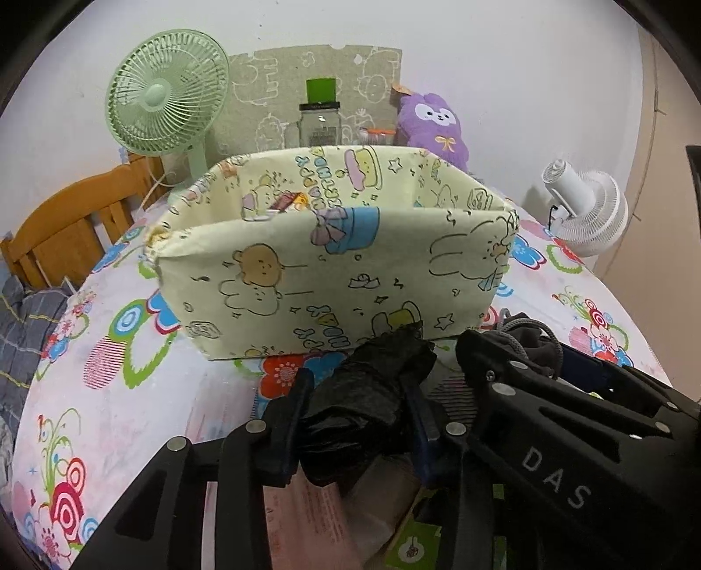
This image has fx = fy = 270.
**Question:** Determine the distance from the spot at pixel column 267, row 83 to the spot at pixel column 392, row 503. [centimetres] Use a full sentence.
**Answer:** Between the spot at pixel column 267, row 83 and the spot at pixel column 392, row 503, the distance is 65.1cm.

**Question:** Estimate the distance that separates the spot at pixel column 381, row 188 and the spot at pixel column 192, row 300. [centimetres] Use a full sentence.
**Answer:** From the spot at pixel column 381, row 188 to the spot at pixel column 192, row 300 it is 19.3cm.

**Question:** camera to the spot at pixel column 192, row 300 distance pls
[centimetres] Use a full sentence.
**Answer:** The spot at pixel column 192, row 300 lies at roughly 11.7cm from the camera.

